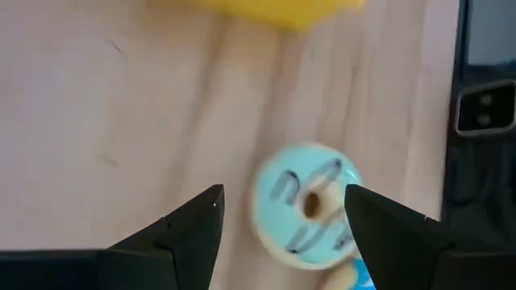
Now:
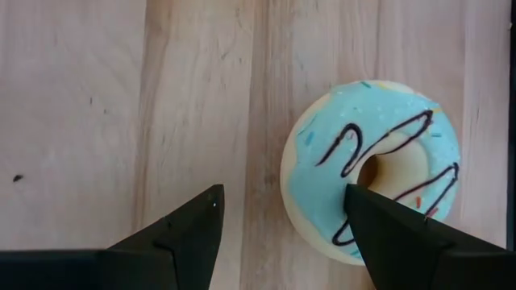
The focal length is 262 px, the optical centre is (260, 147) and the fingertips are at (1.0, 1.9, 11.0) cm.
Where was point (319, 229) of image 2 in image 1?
[276, 241]
